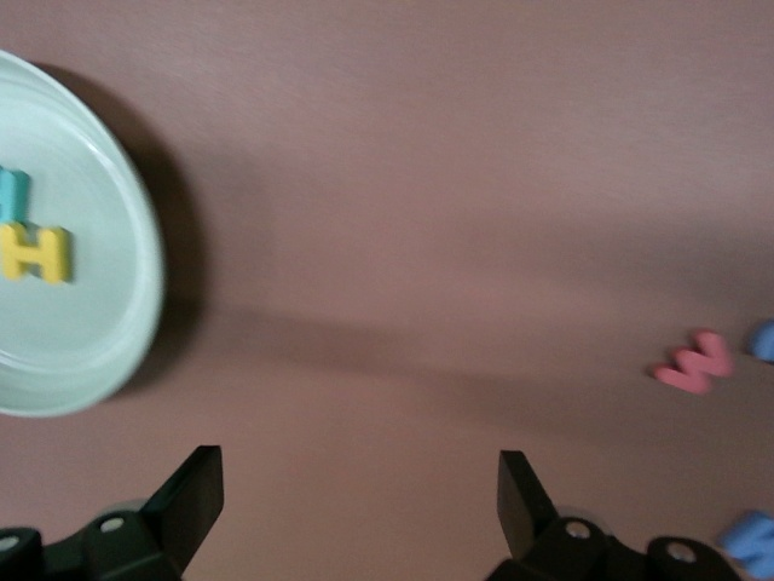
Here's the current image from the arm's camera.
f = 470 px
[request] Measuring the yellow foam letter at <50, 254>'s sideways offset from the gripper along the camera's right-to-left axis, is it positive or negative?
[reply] Positive.
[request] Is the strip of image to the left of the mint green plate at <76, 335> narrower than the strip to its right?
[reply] Yes.
